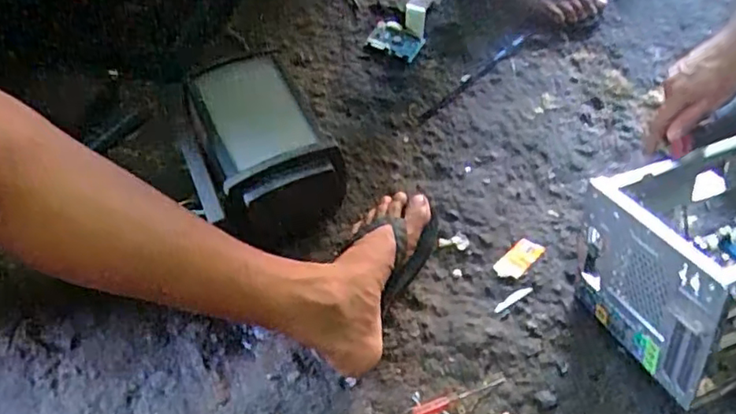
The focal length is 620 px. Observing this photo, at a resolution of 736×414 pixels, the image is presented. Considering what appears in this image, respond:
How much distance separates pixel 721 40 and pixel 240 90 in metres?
0.573

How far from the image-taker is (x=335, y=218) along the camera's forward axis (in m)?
0.820

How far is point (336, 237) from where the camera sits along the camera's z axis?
2.703 feet

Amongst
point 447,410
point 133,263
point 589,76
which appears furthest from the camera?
point 589,76

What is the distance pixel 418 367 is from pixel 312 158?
0.885 ft

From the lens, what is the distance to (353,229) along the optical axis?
0.780 meters

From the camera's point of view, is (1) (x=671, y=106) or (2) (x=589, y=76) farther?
(2) (x=589, y=76)

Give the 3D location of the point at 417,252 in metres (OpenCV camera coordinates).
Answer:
(0.059, 0.055, 0.745)

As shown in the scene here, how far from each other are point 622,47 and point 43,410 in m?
0.984

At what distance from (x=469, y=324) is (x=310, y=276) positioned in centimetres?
22.5

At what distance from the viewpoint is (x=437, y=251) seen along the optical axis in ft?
2.658

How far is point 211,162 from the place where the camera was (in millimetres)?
863

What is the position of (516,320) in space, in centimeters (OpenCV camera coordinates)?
(18.2, 13.9, 75.3)

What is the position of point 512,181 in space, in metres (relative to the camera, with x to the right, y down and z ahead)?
(0.202, -0.035, 0.864)

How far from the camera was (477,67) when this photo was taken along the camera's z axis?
38.62 inches

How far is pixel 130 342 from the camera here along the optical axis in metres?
0.721

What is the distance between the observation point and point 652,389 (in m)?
0.709

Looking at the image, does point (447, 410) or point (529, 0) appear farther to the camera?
point (529, 0)

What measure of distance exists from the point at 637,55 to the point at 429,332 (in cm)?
61.5

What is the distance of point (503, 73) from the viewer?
0.977 m

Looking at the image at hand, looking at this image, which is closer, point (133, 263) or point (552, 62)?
point (133, 263)

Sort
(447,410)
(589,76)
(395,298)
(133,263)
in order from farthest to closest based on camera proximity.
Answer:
(589,76) → (395,298) → (447,410) → (133,263)

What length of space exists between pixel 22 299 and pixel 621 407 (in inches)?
27.82
